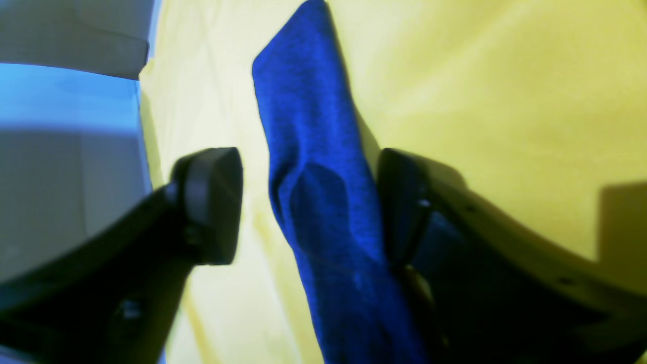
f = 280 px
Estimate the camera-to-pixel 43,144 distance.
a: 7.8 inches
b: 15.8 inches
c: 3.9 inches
b

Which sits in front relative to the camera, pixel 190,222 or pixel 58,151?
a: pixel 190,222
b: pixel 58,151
a

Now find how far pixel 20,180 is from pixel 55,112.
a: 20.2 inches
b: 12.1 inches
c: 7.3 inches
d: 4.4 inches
d

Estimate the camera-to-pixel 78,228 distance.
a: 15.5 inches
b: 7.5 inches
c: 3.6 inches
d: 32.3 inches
a

